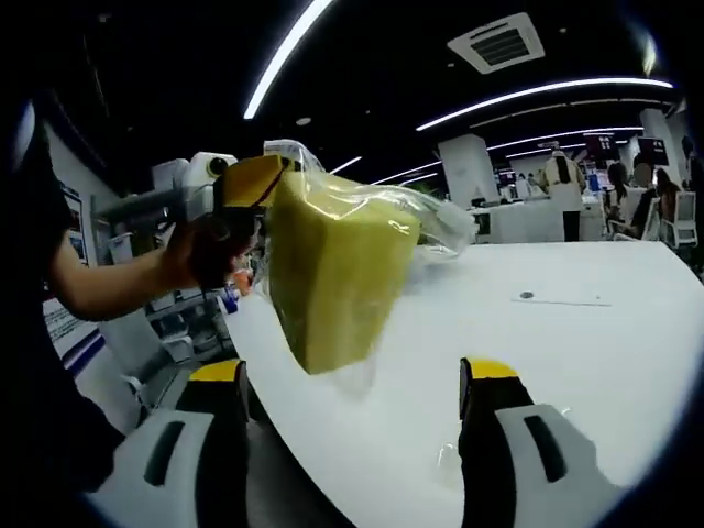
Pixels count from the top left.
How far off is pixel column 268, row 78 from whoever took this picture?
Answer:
156.4 cm
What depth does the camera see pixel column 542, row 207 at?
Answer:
87.0 cm
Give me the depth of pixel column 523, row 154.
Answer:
418.3 cm
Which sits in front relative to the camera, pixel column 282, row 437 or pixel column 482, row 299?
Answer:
pixel column 282, row 437
